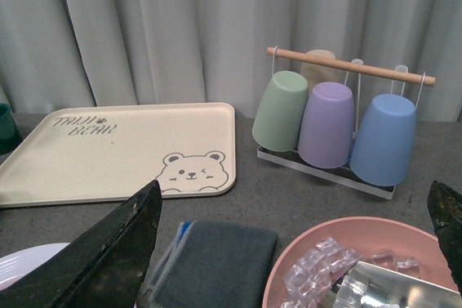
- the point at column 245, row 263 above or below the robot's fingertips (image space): Below.
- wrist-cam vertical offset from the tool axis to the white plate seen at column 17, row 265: 0.255m down.
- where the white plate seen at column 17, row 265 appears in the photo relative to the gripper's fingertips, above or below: Below.
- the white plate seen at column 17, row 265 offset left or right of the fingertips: 0.281m left.
